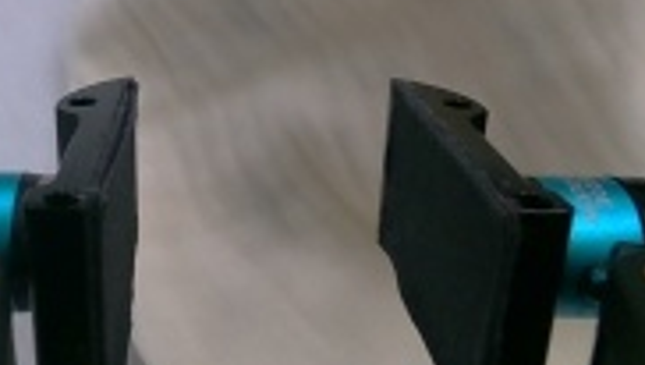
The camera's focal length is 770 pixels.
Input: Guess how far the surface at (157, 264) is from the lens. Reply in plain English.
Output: Close to 0.165 m.
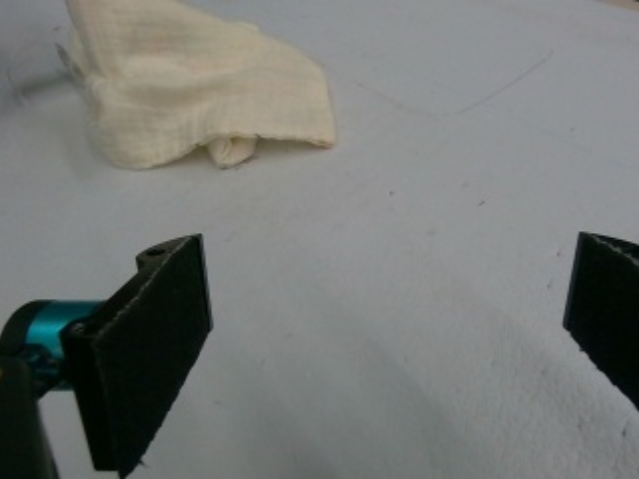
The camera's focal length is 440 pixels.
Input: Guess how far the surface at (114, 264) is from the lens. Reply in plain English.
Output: Close to 0.201 m.
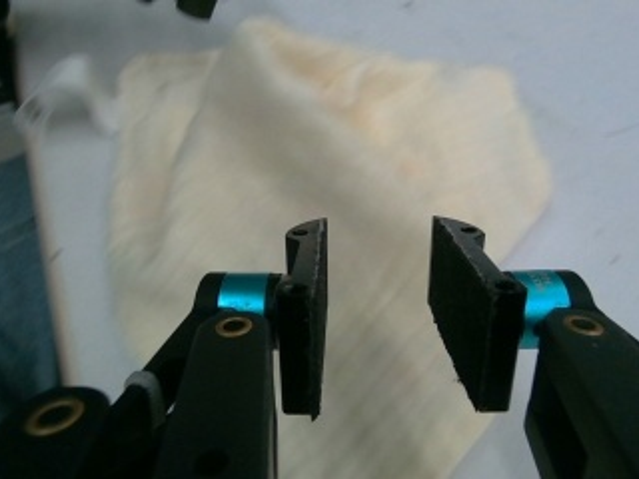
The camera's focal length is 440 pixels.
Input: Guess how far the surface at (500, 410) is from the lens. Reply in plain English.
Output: Close to 0.078 m.
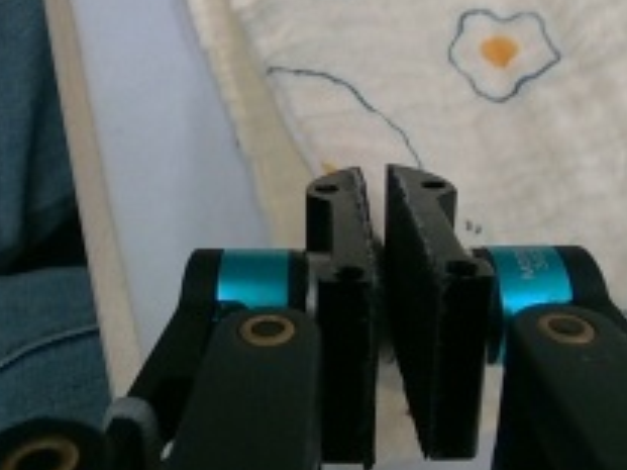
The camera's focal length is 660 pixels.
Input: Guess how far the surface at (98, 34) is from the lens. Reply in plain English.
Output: Close to 0.180 m.
